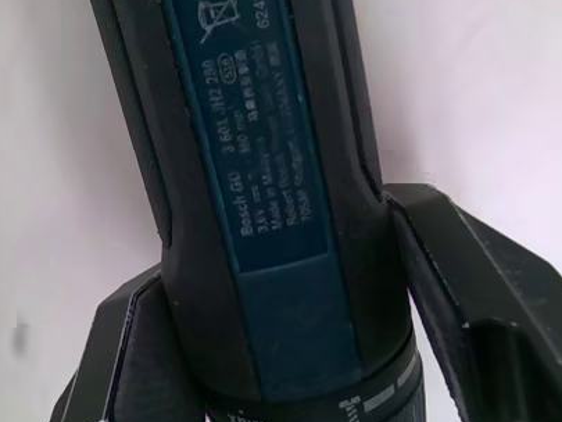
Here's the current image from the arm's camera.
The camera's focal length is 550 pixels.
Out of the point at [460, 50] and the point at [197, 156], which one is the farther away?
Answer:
The point at [460, 50].
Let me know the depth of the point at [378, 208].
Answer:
7.7 cm.
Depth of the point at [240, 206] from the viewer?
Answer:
7.0 cm.
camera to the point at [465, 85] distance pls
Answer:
10.0 cm.
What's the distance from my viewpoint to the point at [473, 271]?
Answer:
6.7 cm.
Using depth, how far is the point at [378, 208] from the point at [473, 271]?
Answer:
1.6 cm.
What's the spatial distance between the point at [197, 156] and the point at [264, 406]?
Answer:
3.9 cm.
